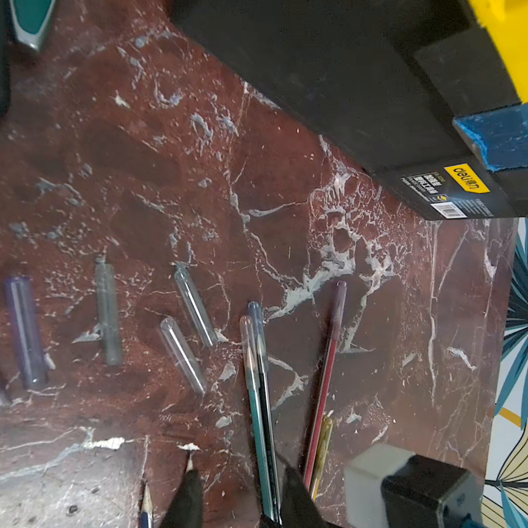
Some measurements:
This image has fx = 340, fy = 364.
1. Quick one: is the red pencil at (x=341, y=284) leftward of the tool tip? Format: JSON
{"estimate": false}
2. Would the red pencil at (x=341, y=284) remain out ahead of the end effector after it moves 0.4 m forward? Format: JSON
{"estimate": false}
